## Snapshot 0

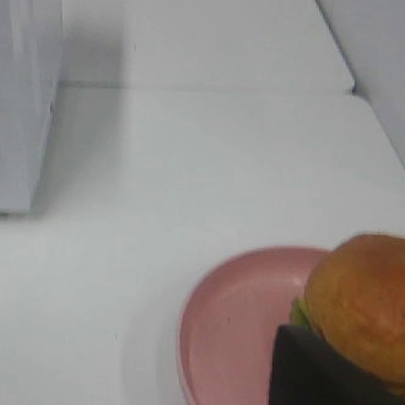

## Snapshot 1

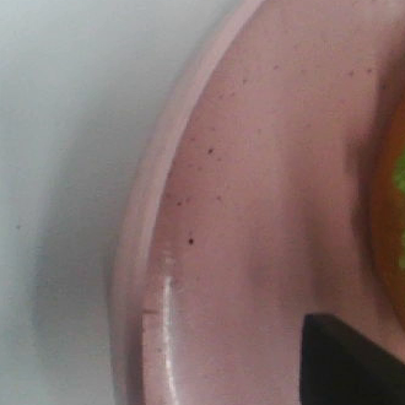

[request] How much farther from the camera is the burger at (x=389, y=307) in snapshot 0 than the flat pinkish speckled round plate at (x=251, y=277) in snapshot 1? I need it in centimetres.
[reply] 16.1 centimetres.
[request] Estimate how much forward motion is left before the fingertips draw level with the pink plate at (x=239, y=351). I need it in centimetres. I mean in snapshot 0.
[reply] Roughly 26.6 centimetres.
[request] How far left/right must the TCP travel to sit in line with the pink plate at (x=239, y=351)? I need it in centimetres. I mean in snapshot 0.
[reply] Right: 9.2 centimetres.
